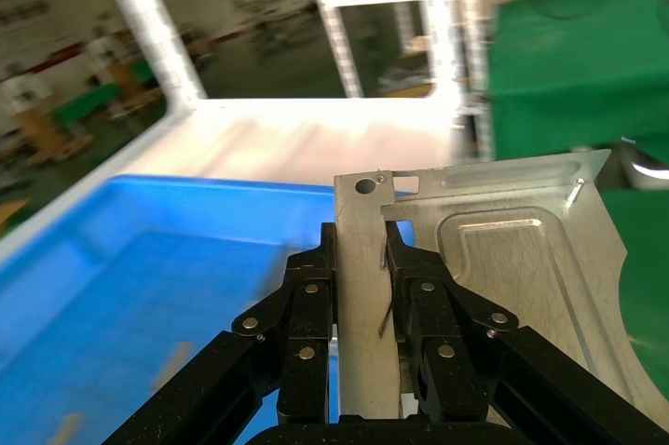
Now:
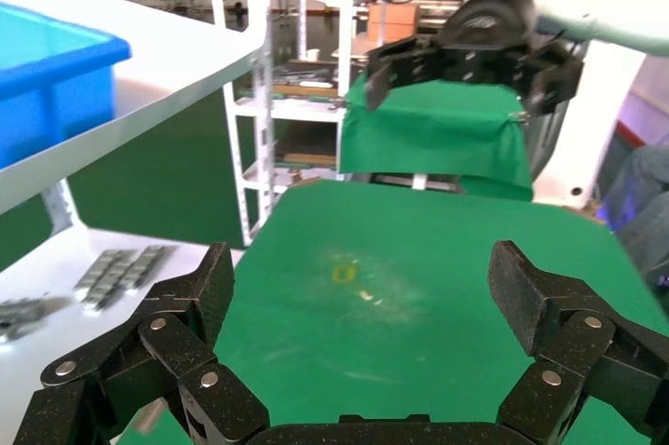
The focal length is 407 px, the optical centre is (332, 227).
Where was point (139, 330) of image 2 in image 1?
on the gripper
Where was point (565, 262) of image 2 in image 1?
out of view
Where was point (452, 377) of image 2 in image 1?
out of view
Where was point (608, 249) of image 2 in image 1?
out of view
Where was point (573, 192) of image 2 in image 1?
out of view
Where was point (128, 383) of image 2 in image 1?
on the gripper
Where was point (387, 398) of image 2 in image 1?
out of view
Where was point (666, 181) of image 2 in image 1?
out of view
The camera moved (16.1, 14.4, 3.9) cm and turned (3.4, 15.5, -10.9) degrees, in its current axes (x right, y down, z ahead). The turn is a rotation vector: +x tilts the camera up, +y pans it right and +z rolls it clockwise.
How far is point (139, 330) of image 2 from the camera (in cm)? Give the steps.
In image 1: it moves with the camera, so can't triangulate
Depth by eye ≈ 10.6 cm
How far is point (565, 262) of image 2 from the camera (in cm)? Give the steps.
In image 1: out of view, so can't triangulate
Depth by eye ≈ 64.5 cm
